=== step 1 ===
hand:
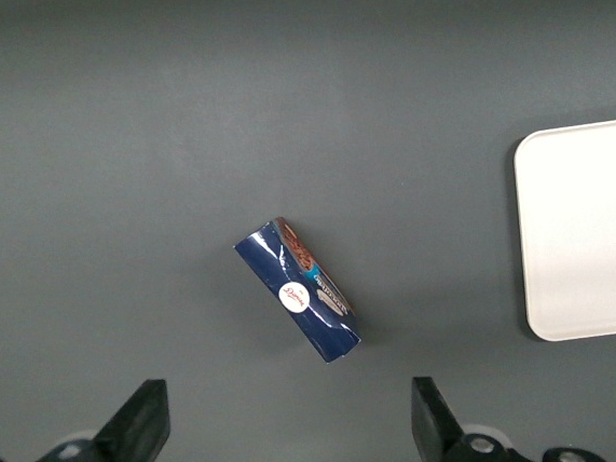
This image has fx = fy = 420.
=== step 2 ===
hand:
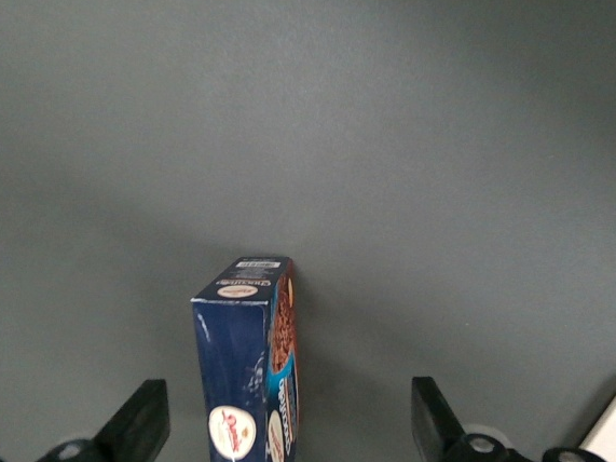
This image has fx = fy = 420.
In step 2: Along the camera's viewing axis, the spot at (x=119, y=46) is 28.4 centimetres out.
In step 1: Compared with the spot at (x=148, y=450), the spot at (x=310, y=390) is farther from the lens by 38.4 centimetres.
